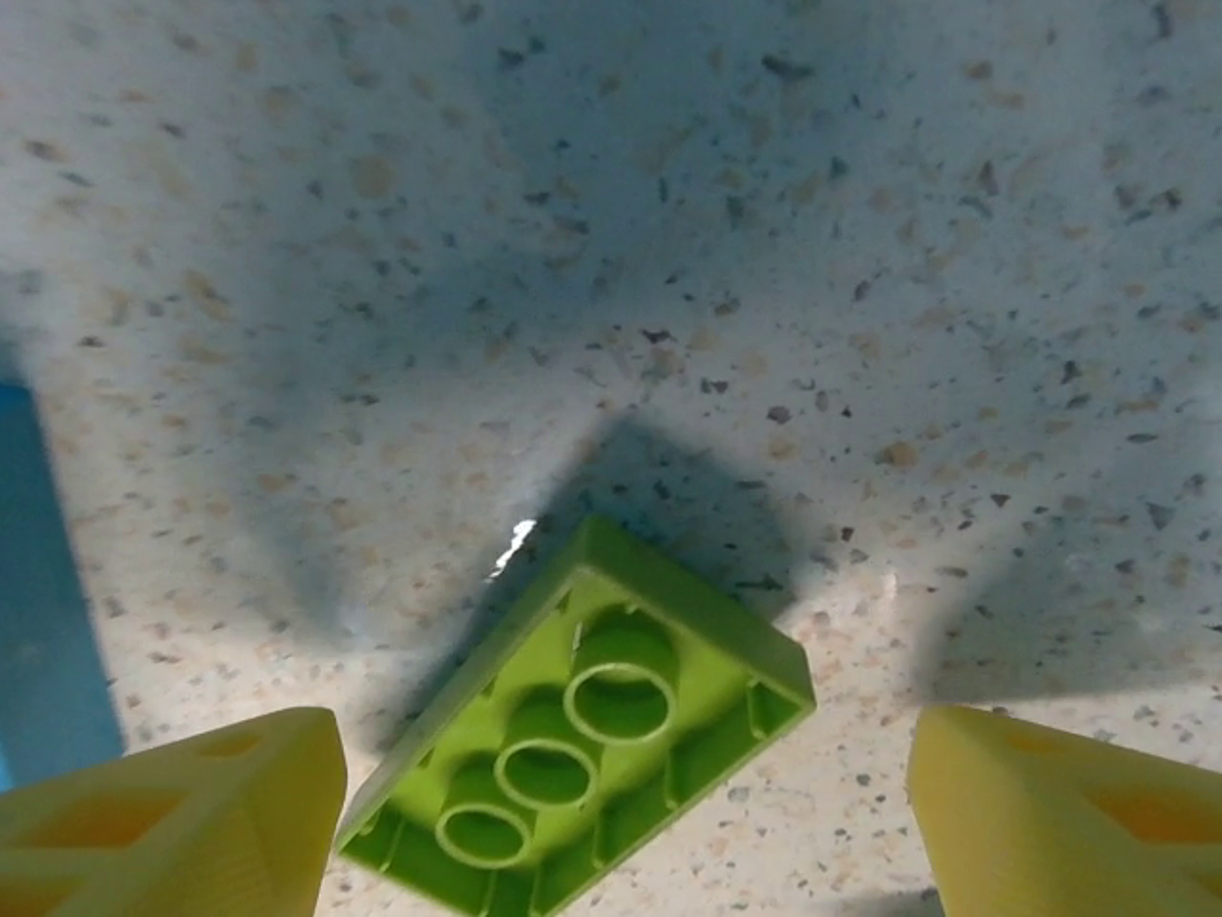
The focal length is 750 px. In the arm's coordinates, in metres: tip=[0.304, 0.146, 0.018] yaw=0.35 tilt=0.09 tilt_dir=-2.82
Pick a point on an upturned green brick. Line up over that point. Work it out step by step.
Upturned green brick: at (583, 736)
Going straight down, the gripper lands at: (624, 743)
Error right in the picture ≈ -0.006 m
Error up in the picture ≈ 0.001 m
Picture right, in the arm's axes = (cos(yaw), sin(yaw)) = (cos(0.35), sin(0.35)) = (0.939, 0.343)
Picture up, in the arm's axes = (-sin(yaw), cos(yaw)) = (-0.343, 0.939)
Move = error right × picture right + error up × picture up = -0.006 × (0.939, 0.343) + 0.001 × (-0.343, 0.939) = (-0.006, -0.001) m
Goal = tip + move = (0.304, 0.146) + (-0.006, -0.001) = (0.298, 0.145) m
Distance to move = √((-0.006)² + (-0.001)²) = 0.006 m
Lined up before the move (within 0.02 m)? 0.006 < 0.02, so yes
